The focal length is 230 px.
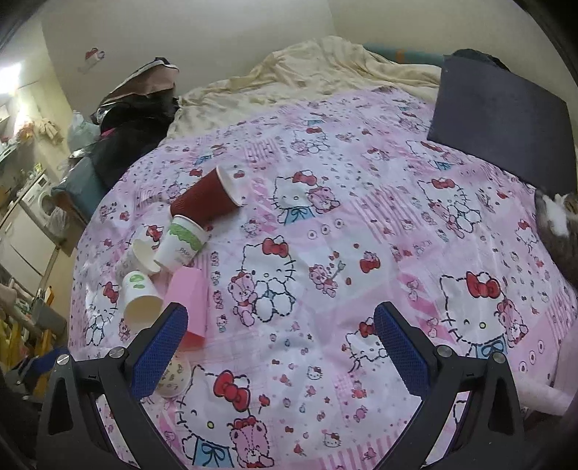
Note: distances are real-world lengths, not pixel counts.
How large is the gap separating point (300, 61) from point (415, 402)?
1542mm

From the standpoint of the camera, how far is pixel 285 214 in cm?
38.0

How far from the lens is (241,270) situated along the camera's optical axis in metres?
0.324

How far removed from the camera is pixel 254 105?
35.23 inches

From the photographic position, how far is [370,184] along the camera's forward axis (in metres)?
0.373

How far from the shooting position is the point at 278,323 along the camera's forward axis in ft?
0.847

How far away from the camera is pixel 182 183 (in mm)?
521

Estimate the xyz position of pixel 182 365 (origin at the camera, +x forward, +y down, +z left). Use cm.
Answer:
(23.4, 16.9, 13.7)

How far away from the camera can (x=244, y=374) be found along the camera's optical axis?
0.708 feet

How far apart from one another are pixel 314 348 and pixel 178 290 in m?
0.180

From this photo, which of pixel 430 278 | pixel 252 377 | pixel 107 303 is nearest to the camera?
pixel 252 377

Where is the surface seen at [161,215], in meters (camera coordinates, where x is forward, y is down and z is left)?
(0.460, -0.045, 0.293)

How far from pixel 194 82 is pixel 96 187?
3.821 ft

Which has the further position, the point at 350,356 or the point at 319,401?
the point at 350,356

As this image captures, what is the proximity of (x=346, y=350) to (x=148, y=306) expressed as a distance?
25.5 centimetres

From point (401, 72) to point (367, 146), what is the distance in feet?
2.095

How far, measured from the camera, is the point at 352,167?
16.32 inches

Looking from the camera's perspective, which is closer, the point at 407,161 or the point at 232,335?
the point at 232,335

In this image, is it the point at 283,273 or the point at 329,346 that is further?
the point at 283,273

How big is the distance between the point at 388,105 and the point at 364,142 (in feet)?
0.999

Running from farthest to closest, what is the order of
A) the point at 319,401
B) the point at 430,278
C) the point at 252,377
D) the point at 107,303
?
the point at 107,303 > the point at 430,278 > the point at 252,377 > the point at 319,401

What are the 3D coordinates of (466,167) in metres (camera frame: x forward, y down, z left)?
(0.354, -0.146, -0.378)

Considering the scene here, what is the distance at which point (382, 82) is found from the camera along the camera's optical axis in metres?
0.760
